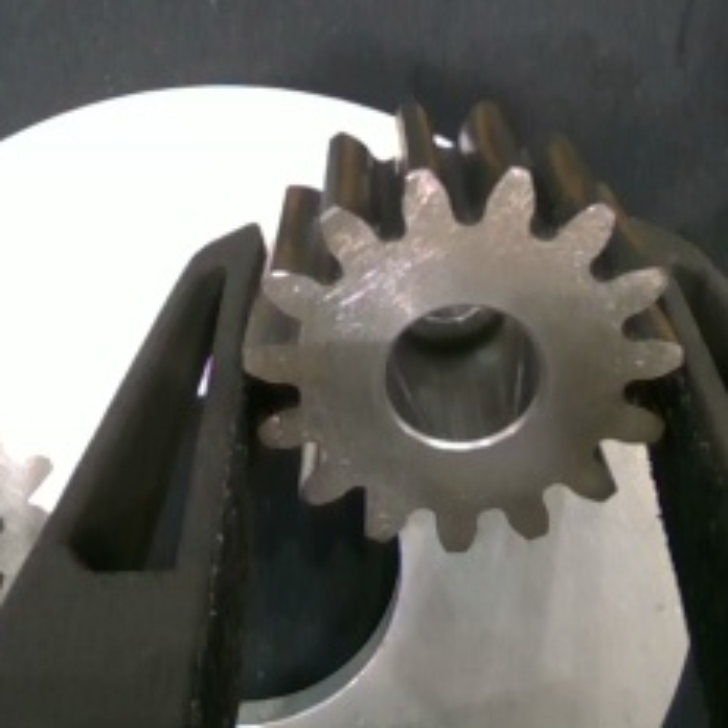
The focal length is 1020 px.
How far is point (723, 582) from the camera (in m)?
0.09
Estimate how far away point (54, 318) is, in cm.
14.1
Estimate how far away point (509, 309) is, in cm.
9.4
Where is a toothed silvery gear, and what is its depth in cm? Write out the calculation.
Position in the image: (444, 340)
Endpoints: (287, 211), (607, 474)
Size in the image = √((607 - 287)² + (474 - 211)²) = 414 px
True size ≈ 4.0 cm
Depth = focal length × true size / size in the image = 1020 × 4.0 / 414 = 9.9 cm
